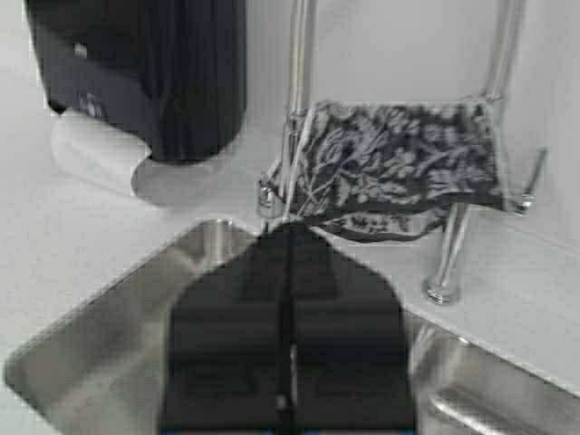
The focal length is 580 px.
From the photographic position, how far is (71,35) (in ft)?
2.43

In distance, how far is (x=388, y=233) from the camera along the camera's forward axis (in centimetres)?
67.6

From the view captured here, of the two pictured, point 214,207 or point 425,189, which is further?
point 214,207

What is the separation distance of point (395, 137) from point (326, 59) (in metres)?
0.22

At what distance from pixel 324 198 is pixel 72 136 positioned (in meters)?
0.42

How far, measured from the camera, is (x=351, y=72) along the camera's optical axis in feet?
2.44

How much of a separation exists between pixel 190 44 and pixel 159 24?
0.04 meters

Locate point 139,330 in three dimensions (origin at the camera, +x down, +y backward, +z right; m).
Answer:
(0.170, -0.800, -0.244)

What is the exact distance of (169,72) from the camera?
2.311 feet

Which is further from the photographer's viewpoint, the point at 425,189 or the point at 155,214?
the point at 155,214

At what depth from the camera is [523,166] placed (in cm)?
65.9

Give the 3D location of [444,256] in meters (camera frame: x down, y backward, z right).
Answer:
(0.060, -0.698, 0.151)

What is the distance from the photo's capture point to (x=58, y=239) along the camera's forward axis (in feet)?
2.59

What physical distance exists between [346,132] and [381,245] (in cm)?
27.7

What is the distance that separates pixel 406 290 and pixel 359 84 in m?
0.27

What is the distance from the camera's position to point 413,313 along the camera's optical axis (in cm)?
72.1

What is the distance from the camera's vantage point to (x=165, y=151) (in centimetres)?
77.4

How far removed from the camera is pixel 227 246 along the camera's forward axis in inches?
33.92

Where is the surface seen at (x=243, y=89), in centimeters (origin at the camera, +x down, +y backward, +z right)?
(-16.6, -82.6, -10.5)

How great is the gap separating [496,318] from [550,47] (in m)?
0.33
